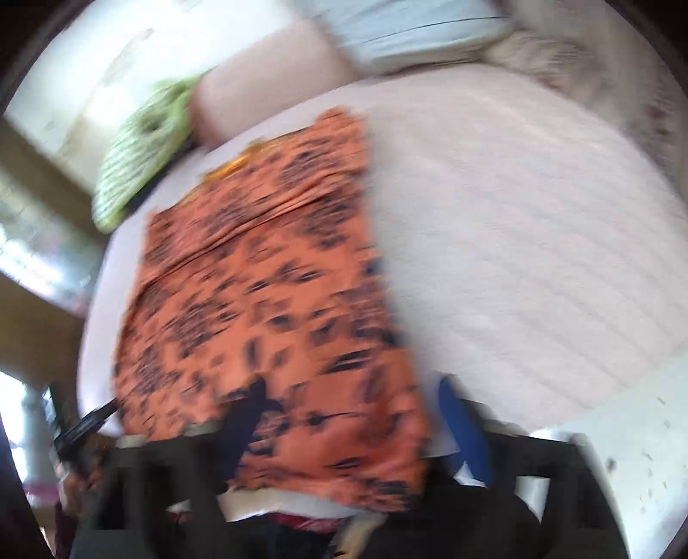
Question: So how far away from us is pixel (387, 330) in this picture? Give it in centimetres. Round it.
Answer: 18 centimetres

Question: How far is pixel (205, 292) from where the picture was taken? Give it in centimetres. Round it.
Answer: 29 centimetres

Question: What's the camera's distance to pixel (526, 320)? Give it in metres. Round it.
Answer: 0.15 metres

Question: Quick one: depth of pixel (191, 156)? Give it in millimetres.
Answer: 575 millimetres

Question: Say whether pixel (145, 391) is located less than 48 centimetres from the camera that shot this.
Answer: yes

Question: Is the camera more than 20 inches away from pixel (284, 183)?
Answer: no

